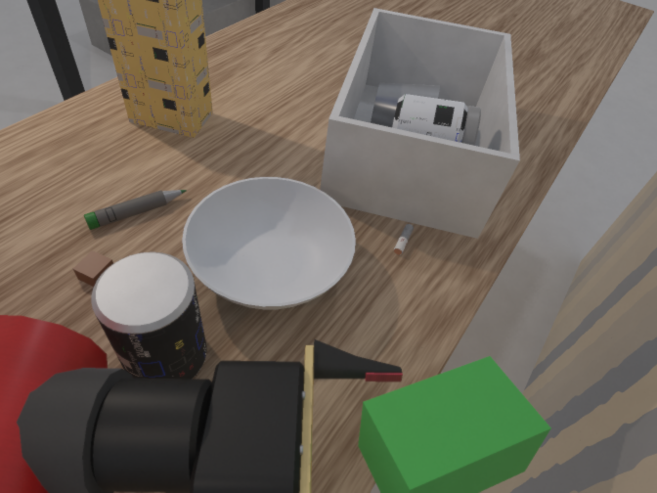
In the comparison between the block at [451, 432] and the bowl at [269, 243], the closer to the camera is the block.
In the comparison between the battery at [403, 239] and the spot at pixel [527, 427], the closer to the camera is the spot at pixel [527, 427].
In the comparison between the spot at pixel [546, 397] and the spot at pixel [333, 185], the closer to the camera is the spot at pixel [333, 185].
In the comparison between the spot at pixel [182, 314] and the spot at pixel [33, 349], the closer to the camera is the spot at pixel [33, 349].
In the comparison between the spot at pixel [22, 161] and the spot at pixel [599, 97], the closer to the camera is the spot at pixel [22, 161].
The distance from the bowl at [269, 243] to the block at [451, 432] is 31 cm.
